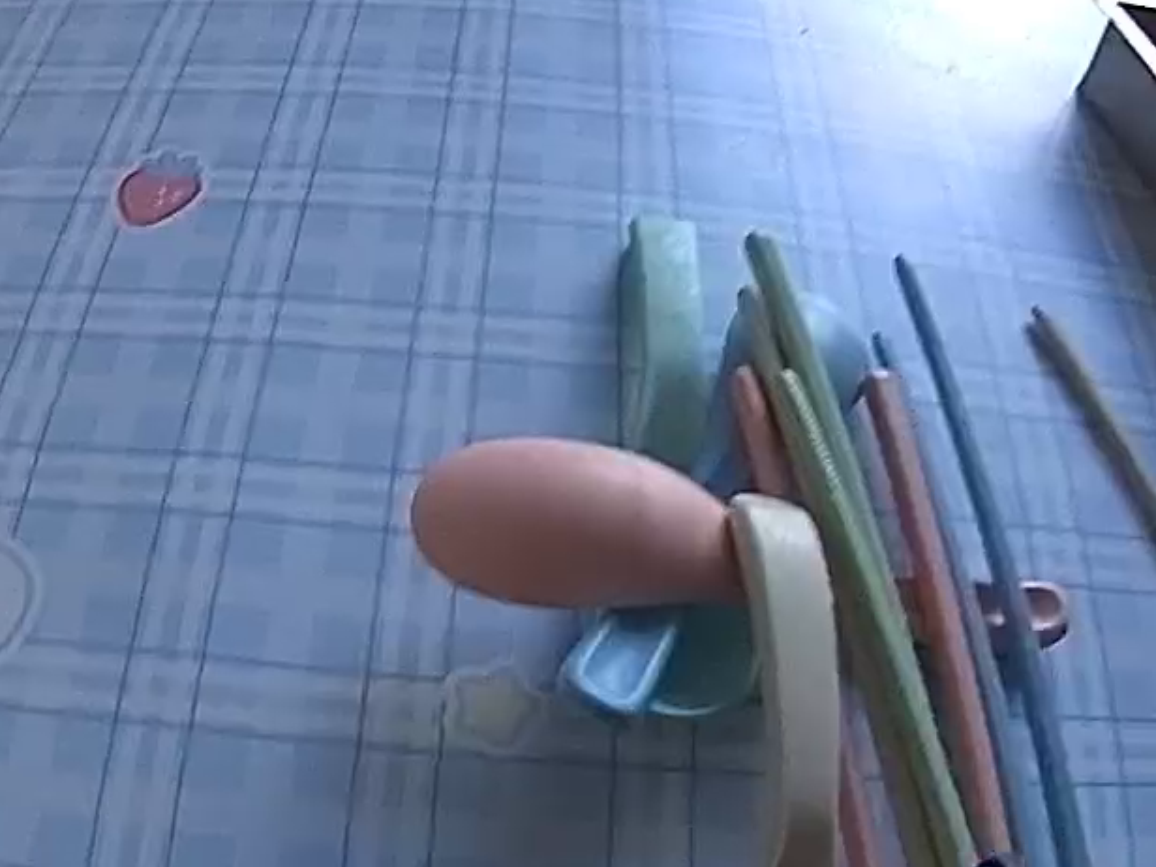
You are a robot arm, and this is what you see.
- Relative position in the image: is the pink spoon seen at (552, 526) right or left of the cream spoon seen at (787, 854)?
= left
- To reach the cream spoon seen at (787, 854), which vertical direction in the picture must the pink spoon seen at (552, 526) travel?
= down
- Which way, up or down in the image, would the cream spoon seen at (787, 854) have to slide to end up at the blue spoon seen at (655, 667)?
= up
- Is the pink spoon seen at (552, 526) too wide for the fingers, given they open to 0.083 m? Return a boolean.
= False
